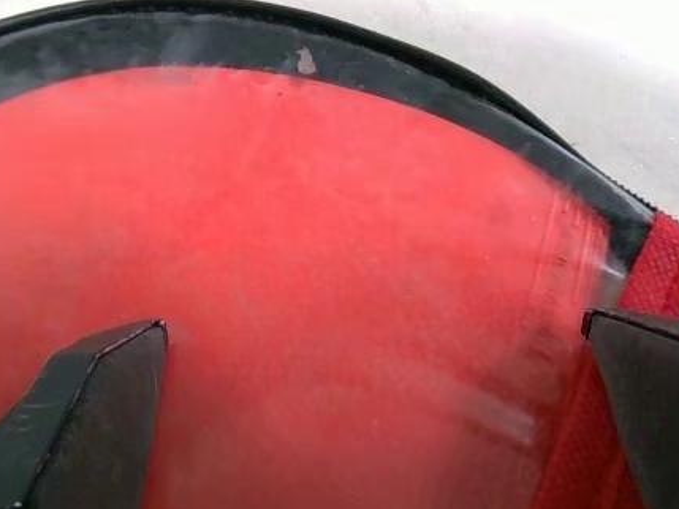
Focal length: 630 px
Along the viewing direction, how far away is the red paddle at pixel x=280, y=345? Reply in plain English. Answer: I'd say 110 mm.
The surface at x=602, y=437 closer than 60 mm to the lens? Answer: no
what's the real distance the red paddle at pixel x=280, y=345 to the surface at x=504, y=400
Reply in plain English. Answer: They're about 40 mm apart.
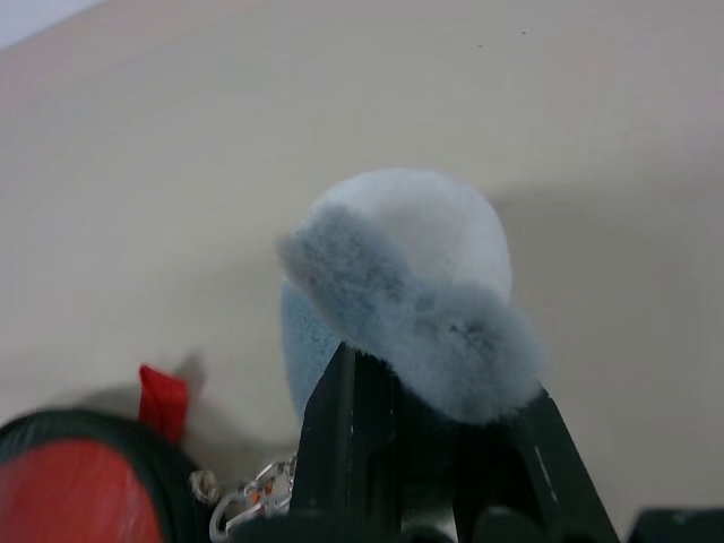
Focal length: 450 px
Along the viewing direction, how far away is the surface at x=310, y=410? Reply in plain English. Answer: I'd say 64 mm.
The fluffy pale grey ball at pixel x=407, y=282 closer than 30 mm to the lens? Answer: no
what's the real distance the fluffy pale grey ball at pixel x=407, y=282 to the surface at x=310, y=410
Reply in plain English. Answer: They're about 23 mm apart.
